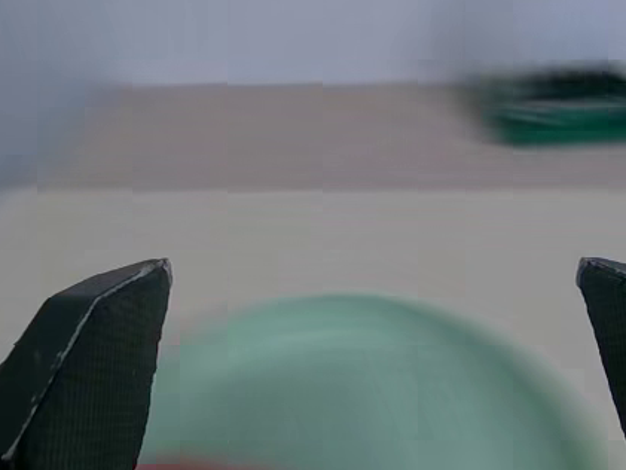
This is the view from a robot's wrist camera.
Question: Are the camera and the point at column 406, row 421 more than 52 centimetres apart?
Answer: no

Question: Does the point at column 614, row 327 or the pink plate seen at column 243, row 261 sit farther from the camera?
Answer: I don't see a pink plate.

Question: What's the depth to the point at column 428, row 455? Give it in cm.
Answer: 24 centimetres.

Question: At what distance from the camera does the green plate seen at column 381, row 420 appear? Give it in cm.
Answer: About 26 centimetres.

